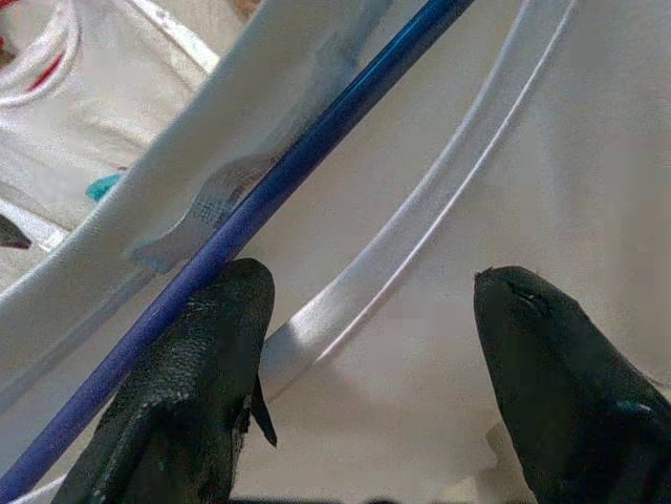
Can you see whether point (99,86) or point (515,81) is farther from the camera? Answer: point (99,86)
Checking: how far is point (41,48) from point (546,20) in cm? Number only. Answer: 55.3
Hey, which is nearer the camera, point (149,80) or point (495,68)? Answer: point (495,68)
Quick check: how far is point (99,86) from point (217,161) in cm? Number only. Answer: 51.5
